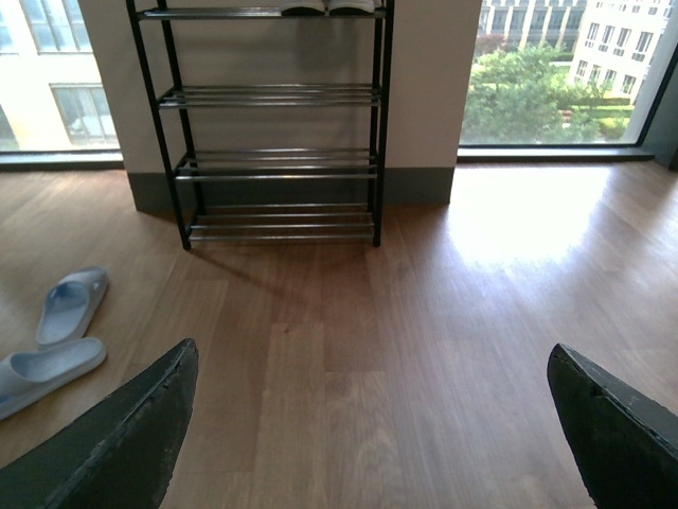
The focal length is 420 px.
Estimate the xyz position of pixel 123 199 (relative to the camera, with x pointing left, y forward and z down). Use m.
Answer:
(0.668, 1.298, -0.184)

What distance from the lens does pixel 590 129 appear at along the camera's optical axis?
162.1cm

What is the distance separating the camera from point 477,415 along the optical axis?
0.671 metres

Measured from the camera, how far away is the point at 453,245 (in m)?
1.098

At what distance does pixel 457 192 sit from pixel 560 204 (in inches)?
12.60

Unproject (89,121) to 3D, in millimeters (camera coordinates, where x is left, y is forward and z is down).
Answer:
(857, 1434, -474)

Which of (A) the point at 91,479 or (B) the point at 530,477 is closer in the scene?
(A) the point at 91,479

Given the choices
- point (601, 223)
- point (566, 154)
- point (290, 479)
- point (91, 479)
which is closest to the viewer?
point (91, 479)

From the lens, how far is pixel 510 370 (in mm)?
744

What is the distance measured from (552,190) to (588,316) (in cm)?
66.8

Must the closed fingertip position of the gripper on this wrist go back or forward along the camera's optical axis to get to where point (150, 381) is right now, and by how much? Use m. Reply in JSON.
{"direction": "back", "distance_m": 0.021}

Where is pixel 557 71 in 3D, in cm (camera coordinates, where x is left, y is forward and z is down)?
(-79.0, 151.0, -67.9)

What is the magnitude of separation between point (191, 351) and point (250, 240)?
1.032 metres

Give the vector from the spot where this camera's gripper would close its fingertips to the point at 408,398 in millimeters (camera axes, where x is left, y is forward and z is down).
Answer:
(-107, 596, 207)

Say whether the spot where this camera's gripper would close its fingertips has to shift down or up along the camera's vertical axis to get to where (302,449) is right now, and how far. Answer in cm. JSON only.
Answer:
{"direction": "down", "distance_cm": 25.9}

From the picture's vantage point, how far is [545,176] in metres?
1.503

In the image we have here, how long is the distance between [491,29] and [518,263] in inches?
35.06

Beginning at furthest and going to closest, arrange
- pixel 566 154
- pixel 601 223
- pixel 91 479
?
pixel 566 154
pixel 601 223
pixel 91 479

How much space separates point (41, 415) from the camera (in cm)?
67.2

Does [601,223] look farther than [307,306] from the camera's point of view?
Yes

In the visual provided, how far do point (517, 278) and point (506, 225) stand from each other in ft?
0.869

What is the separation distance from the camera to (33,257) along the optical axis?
1.021m

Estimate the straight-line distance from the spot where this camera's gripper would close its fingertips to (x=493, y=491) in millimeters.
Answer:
590

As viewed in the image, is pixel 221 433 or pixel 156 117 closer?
pixel 221 433

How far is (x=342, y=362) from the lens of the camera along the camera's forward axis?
76.0cm

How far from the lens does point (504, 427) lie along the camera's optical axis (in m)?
0.652

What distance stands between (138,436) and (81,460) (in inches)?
0.47
